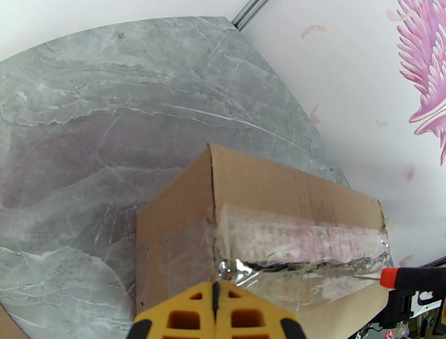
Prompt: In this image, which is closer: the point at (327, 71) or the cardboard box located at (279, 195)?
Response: The cardboard box located at (279, 195).

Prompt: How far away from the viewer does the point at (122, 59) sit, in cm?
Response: Approx. 30.7 cm.

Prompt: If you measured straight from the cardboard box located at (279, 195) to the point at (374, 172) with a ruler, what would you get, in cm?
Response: Approx. 58.8 cm.

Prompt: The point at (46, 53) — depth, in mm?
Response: Approx. 236 mm.

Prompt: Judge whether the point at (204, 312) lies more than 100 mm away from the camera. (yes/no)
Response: No.

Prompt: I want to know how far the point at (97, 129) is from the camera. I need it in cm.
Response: Approx. 25.3 cm.

